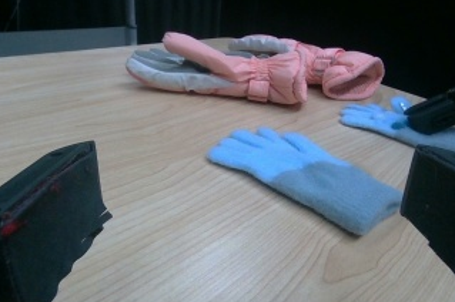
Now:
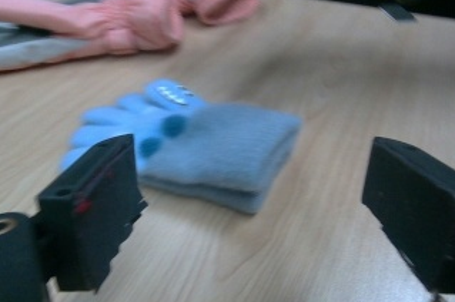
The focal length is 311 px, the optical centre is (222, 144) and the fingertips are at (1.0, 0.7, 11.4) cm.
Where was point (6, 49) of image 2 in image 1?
[173, 74]
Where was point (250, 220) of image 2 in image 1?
[357, 247]
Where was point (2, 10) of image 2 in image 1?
[183, 48]
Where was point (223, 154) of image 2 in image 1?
[337, 197]
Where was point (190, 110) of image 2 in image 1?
[318, 158]
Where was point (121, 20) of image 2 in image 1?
[265, 74]
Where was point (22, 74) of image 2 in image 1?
[175, 96]
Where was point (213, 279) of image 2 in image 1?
[320, 280]
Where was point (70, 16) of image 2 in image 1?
[229, 62]
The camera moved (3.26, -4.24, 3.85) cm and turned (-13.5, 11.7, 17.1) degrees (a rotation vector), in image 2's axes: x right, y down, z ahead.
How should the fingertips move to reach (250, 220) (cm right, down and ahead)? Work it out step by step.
In image 1: (357, 247)
Lens distortion: small
With the camera's turn undone = (357, 247) rotated by (13.5, -11.7, -17.1) degrees = (295, 137)
Disparity in y = 137 − 220 = -83 px
Pixels from centre = 137 − 144 = -7 px
Depth = (focal length × move down − pixels from centre × move ahead) / disparity = (311 × (-4.24) − (-7) × 3.85) / (-83) = (-1318.64 − (-26.95)) / (-83) = -1291.69 / (-83) = 15.6 cm
Right of the camera = (x − centre x) × depth / focal length = (250 − 222) × 15.6 / 311 = 1.4 cm
Down from the camera = (y − centre y) × depth / focal length = (220 − 144) × 15.6 / 311 = 3.8 cm
From the fingertips = (right, down, depth) − fingertips = (1.4, 3.8, 15.6) − (1.0, 0.7, 11.4) = (0.4, 3.1, 4.2) cm
Is that point where the fingertips would close? no
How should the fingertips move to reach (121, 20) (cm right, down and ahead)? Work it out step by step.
In image 1: (265, 74)
Lens distortion: small
With the camera's turn undone = (265, 74) rotated by (13.5, -11.7, -17.1) degrees = (167, -9)
Disparity in x = 167 − 121 = 46 px
Pixels from centre = 167 − 222 = -55 px
Depth = (focal length × move right − pixels from centre × move ahead) / disparity = (311 × 3.26 − (-55) × 3.85) / 46 = (1013.86 − (-211.75)) / 46 = 1225.61 / 46 = 26.6 cm
Right of the camera = (x − centre x) × depth / focal length = (121 − 222) × 26.6 / 311 = -8.6 cm
Down from the camera = (y − centre y) × depth / focal length = (20 − 144) × 26.6 / 311 = -10.6 cm
From the fingertips = (right, down, depth) − fingertips = (-8.6, -10.6, 26.6) − (1.0, 0.7, 11.4) = (-9.6, -11.3, 15.2) cm
Is that point where the fingertips would close? no
